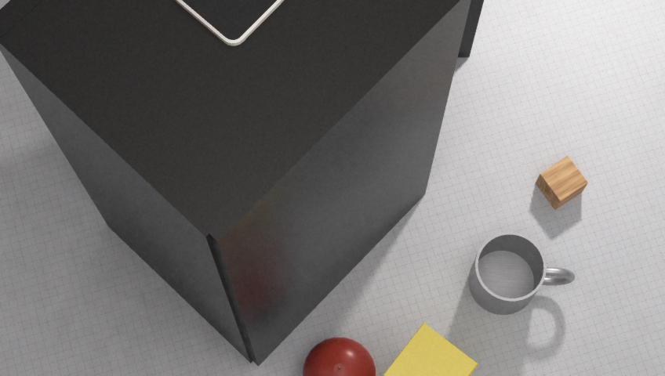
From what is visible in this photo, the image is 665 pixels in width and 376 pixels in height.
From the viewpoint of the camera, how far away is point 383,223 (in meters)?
1.489

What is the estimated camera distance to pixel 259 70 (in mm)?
1011

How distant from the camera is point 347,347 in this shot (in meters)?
1.456

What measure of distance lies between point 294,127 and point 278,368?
0.576 m

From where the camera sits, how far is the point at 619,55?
1626mm

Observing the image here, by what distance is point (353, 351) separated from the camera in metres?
1.454

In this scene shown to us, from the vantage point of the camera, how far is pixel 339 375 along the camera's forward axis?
1.441 meters

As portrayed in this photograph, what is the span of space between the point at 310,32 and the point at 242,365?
1.958 ft

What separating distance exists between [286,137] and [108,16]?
0.167m

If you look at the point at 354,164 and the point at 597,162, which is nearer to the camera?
the point at 354,164

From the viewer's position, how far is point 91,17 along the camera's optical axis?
102.4 cm

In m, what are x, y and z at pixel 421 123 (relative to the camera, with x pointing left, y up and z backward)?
(-0.083, 0.060, -1.253)

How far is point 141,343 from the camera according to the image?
1525mm

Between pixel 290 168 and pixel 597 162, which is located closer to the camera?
pixel 290 168

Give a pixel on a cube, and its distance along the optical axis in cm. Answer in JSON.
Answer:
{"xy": [561, 182], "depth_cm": 153.9}

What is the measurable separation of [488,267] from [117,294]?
42.7 centimetres

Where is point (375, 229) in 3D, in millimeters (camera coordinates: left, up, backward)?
(-47, -46, -1477)

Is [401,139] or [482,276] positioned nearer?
[401,139]
